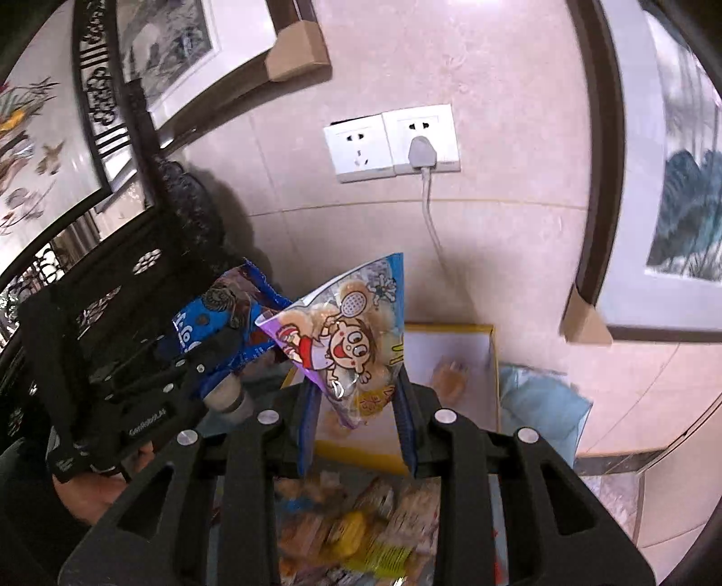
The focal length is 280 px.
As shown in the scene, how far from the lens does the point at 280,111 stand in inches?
12.94

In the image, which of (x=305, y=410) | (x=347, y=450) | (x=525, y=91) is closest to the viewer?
(x=305, y=410)

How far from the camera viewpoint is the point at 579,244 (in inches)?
10.97

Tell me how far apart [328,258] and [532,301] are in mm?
347

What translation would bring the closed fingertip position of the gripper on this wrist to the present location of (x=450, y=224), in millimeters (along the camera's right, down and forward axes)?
(123, -132, 223)

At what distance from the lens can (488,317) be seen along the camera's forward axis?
42.1cm

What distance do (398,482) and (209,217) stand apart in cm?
52.2

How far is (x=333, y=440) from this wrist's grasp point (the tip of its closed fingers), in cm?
37.4

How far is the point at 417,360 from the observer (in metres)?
0.504

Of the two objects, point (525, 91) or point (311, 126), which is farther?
point (311, 126)

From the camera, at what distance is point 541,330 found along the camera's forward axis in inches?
15.31

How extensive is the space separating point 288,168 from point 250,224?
0.164 m

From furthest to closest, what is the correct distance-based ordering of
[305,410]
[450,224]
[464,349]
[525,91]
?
[464,349]
[450,224]
[525,91]
[305,410]

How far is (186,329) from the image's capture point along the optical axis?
0.168m

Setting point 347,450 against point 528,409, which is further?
point 528,409

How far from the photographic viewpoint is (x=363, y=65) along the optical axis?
250 mm

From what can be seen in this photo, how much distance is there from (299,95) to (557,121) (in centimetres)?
32.9

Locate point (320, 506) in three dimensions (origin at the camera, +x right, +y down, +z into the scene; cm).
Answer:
(-5.6, 31.3, 31.8)

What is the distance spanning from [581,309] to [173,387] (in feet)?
1.439

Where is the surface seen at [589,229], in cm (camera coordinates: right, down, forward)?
(29.1, -8.3, 25.2)

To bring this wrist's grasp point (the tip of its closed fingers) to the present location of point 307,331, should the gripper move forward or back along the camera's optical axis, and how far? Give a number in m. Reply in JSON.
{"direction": "back", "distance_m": 0.041}

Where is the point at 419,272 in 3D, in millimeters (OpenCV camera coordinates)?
(96, -34, 425)

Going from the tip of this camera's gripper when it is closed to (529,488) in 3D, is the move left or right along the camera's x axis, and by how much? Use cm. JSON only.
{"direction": "right", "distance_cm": 3.9}

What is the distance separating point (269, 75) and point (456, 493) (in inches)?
16.14

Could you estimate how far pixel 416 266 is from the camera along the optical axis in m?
0.418

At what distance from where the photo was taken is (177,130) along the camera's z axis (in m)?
0.382

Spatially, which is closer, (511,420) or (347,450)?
(347,450)
